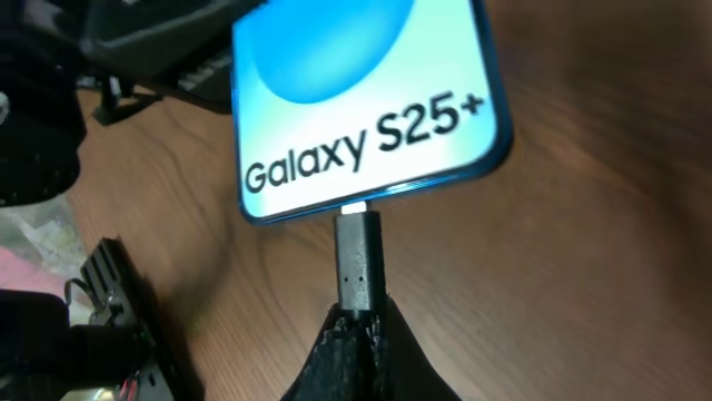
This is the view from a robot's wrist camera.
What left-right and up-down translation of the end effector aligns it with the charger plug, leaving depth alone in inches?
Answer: right: 0.1 inches / up: 0.8 inches
